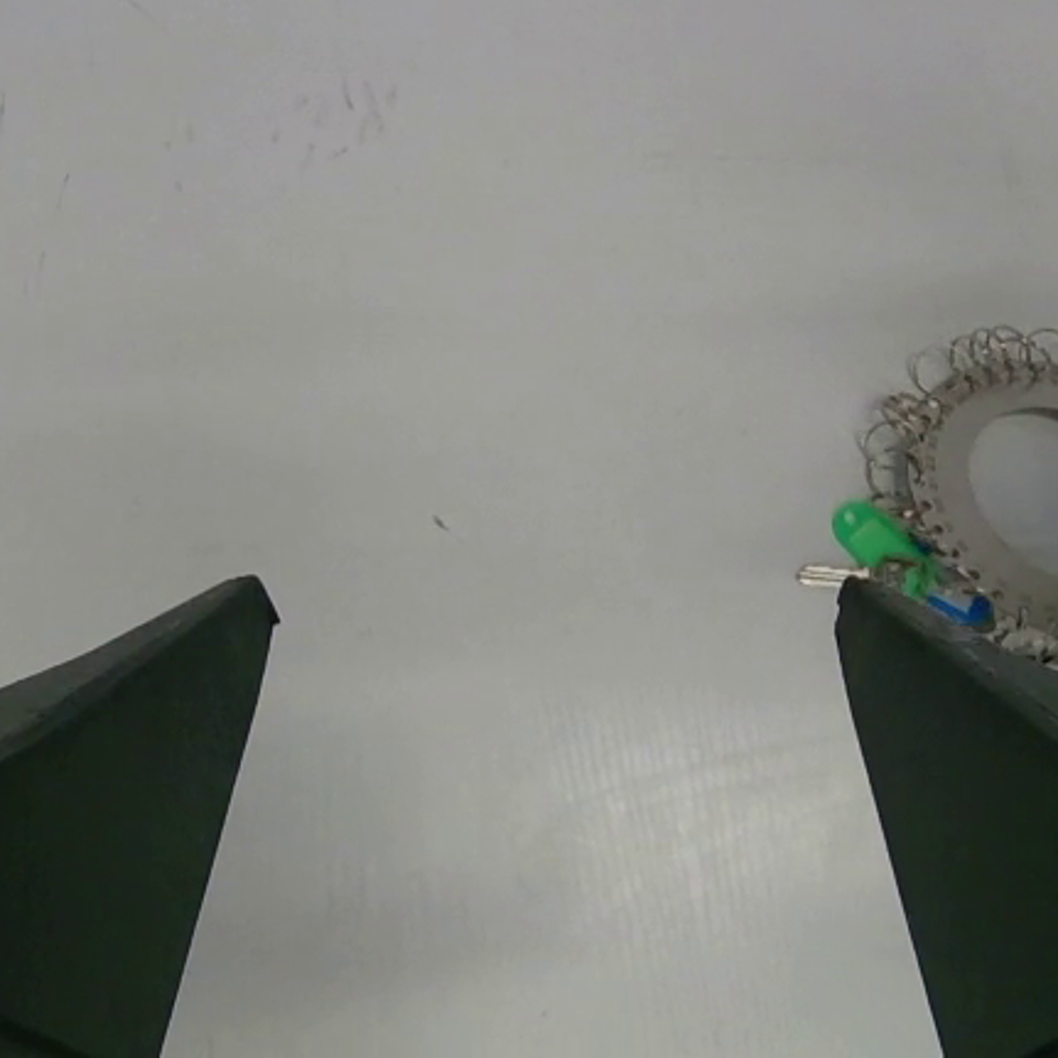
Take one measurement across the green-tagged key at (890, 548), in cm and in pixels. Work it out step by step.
True size ~ 4.9 cm
Opposite edges: (835, 512), (935, 579)
Apparent size = sqrt((935 - 835)**2 + (579 - 512)**2) = 120 px
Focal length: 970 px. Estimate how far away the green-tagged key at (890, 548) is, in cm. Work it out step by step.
Distance = focal length * true size / apparent size = 970 * 4.9 / 120 = 39.6 cm
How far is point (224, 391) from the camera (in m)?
0.378
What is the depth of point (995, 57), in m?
0.501
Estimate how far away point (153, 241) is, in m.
0.394
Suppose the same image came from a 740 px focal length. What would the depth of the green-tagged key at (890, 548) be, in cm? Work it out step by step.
Distance = focal length * true size / apparent size = 740 * 4.9 / 120 = 30.2 cm
